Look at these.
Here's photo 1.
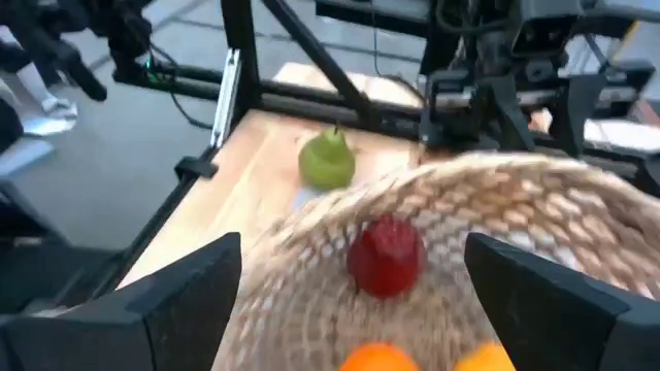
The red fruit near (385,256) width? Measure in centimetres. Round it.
7 cm
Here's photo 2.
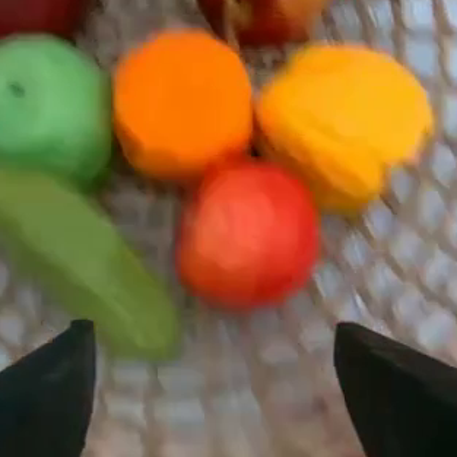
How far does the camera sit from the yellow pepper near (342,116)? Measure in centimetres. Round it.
22 cm
